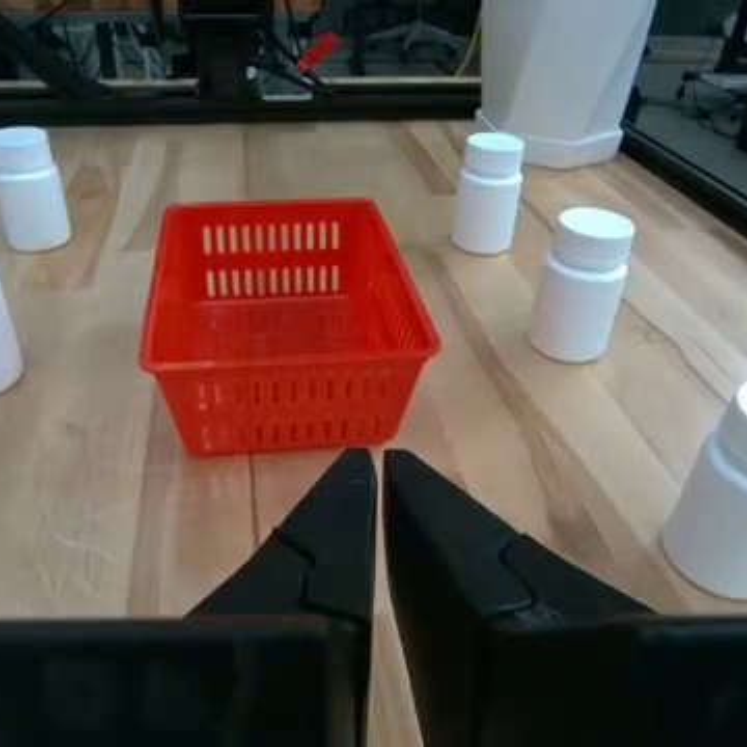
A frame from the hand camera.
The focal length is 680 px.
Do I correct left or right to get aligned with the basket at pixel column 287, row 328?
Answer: Easy: left.
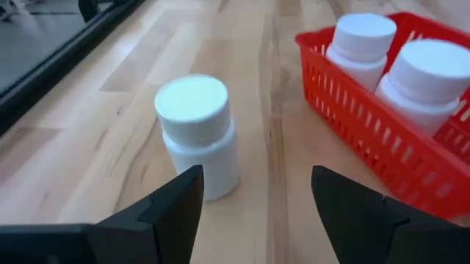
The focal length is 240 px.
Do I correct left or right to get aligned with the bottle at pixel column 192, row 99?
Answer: Easy: left.
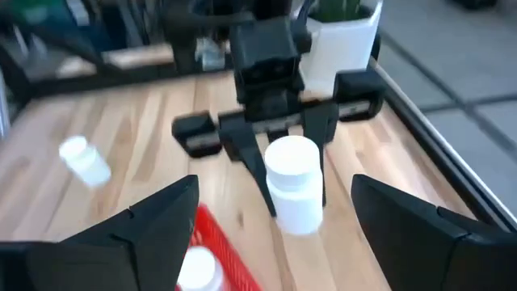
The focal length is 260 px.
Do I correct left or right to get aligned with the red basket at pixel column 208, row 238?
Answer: Easy: left.
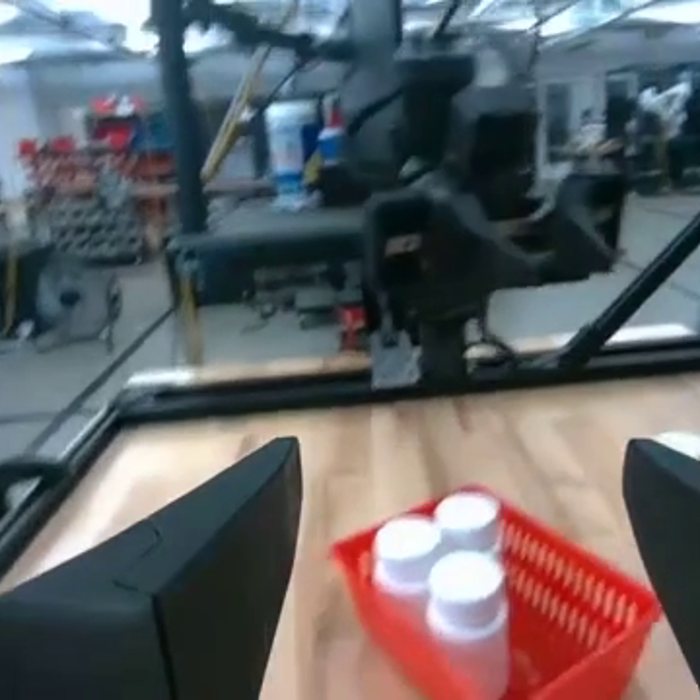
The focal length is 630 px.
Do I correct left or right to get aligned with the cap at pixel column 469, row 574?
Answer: Easy: right.
